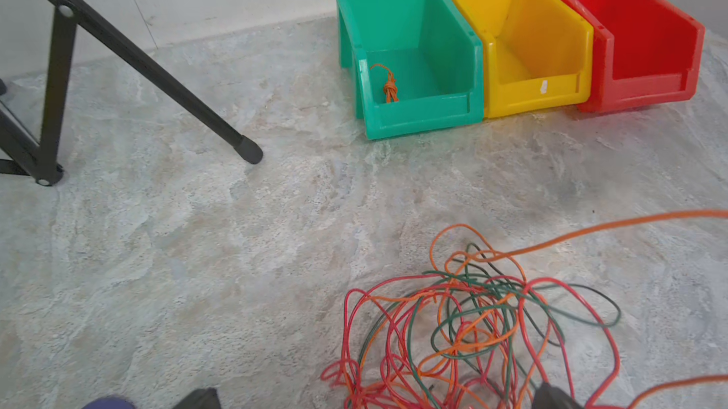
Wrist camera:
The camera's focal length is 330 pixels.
Operator: Distance between end-effector fingertips and the green bin at <403, 28> (centimetres)?
Robot: 41.7 cm
Operator: How much must you move, and which ways, to put your fingers on the yellow bin at <537, 37> (centimetres)?
Robot: Right by 19.1 cm, then up by 7.9 cm, then forward by 38.4 cm
